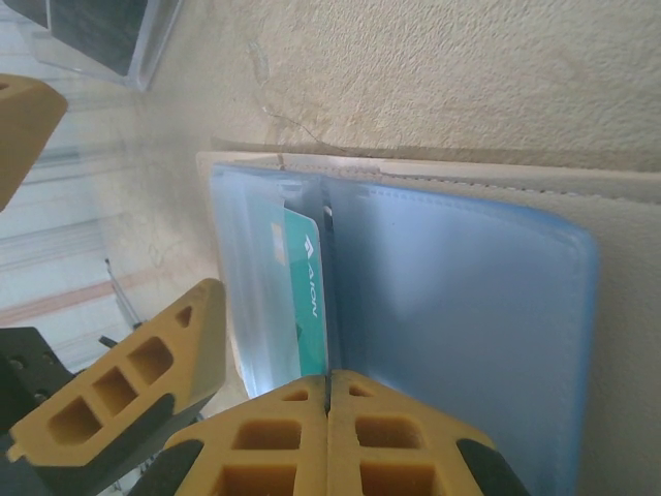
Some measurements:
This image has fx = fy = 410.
Input: What's the depth of the spot at (483, 420) in this frame?
Output: Roughly 7.9 cm from the viewpoint.
Input: depth of the spot at (206, 371)
Output: Maybe 12.3 cm.
Input: What distance separates the spot at (75, 380) from the camera?
Output: That's 10.9 cm.
Input: distance camera the spot at (99, 163)
Output: 43.7 cm from the camera.
Input: For this image, is the spot at (317, 91) less than 8 cm away from the camera?
Output: No
Input: What's the distance to the spot at (138, 137) from the camera position?
Output: Around 26.1 cm.
